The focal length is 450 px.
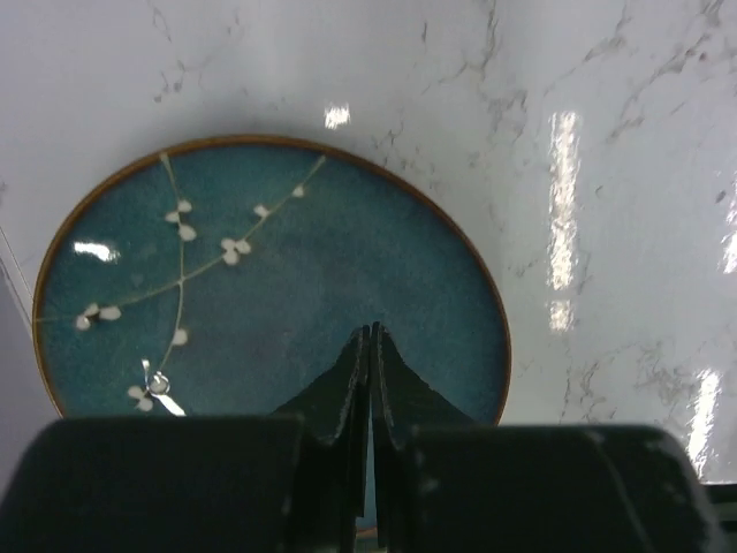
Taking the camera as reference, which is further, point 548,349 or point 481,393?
point 548,349

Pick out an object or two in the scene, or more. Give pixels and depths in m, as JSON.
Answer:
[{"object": "dark teal plate", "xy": [266, 289], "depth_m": 0.215}]

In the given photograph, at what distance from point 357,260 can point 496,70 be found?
98 mm

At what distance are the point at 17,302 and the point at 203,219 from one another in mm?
123

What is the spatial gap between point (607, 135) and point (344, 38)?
118 mm

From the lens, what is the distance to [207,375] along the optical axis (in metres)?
0.233

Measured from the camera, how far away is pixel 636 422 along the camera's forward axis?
0.251m

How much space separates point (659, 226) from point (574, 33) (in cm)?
9.5

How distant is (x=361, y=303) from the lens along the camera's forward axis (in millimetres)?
212

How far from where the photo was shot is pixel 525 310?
22.5cm

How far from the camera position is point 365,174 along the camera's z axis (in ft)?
0.574

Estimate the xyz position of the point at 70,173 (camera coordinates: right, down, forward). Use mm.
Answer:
(-139, -48, 204)

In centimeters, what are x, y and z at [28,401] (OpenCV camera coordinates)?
(-20.0, 7.1, 25.7)

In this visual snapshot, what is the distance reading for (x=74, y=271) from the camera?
0.192 m

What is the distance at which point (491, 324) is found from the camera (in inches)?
7.78

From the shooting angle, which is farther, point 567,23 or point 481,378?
point 481,378

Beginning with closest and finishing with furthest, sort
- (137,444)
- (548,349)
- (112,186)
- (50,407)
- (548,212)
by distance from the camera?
(137,444)
(112,186)
(548,212)
(548,349)
(50,407)

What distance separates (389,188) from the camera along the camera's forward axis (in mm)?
177
